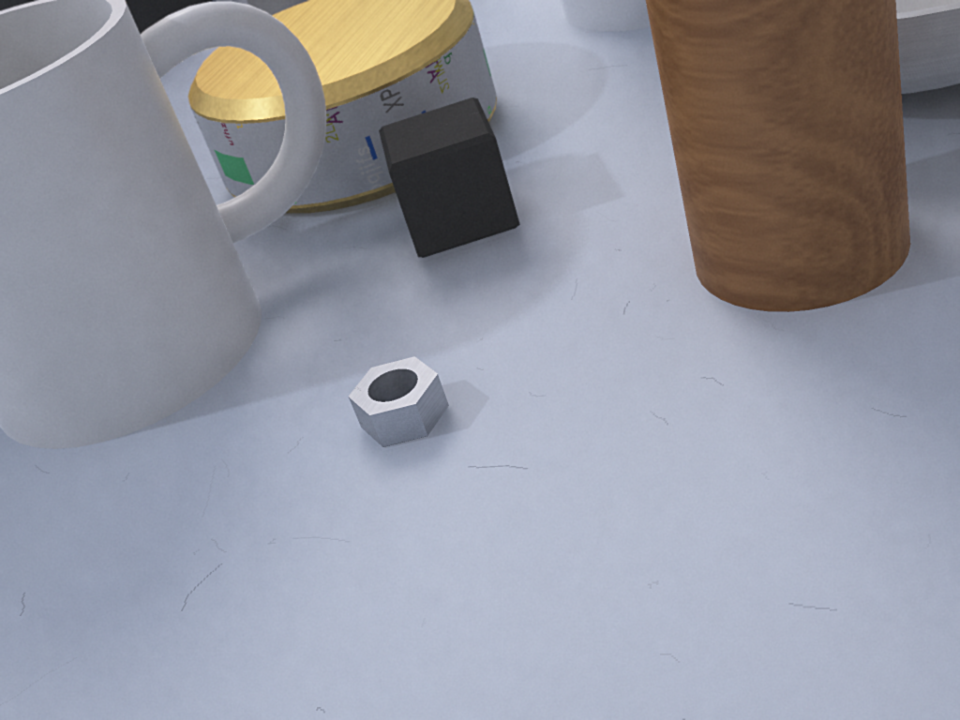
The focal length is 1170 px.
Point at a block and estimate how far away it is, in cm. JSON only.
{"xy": [448, 177], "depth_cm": 27.5}
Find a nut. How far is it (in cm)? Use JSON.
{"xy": [403, 412], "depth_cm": 22.6}
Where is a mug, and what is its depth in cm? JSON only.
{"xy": [127, 216], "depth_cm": 24.0}
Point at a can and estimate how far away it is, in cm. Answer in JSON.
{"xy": [361, 87], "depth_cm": 30.0}
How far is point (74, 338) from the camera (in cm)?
24.4
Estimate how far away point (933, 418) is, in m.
0.197
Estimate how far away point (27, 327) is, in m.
0.241
